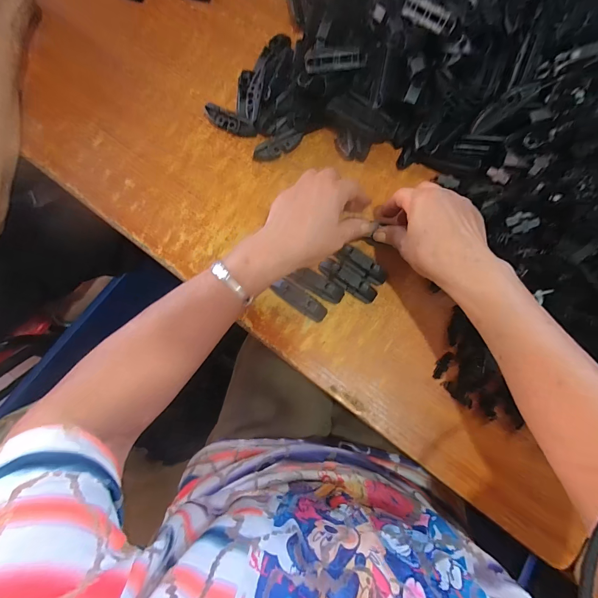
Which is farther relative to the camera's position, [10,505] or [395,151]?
[395,151]

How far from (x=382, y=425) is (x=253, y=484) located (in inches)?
6.06

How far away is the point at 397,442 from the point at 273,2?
617 millimetres

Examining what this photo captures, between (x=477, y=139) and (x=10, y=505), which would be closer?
(x=10, y=505)

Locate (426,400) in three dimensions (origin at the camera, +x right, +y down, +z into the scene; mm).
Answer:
(140, 112, 365)

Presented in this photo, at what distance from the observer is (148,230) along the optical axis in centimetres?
40.2

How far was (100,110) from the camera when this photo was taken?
17.25 inches

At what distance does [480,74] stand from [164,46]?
415 millimetres

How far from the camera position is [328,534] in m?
0.257

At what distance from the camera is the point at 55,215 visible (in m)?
0.563

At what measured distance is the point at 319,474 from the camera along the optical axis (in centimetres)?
36.1

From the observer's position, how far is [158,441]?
844mm

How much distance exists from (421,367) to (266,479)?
209 mm

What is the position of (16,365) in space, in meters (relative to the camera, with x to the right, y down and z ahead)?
(-0.566, 0.133, 0.665)

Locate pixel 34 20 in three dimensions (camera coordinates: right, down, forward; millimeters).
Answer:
(-353, -372, 444)

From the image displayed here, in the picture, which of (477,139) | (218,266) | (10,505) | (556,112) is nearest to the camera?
(10,505)

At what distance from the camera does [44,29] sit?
452 mm

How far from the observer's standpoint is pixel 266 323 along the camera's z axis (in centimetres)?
38.0

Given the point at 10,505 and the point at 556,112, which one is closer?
the point at 10,505

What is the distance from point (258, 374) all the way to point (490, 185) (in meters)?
0.374

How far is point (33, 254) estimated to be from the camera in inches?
21.92

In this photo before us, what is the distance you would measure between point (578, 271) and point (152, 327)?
0.389m

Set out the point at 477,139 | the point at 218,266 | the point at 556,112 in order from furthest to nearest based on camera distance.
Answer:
1. the point at 477,139
2. the point at 556,112
3. the point at 218,266
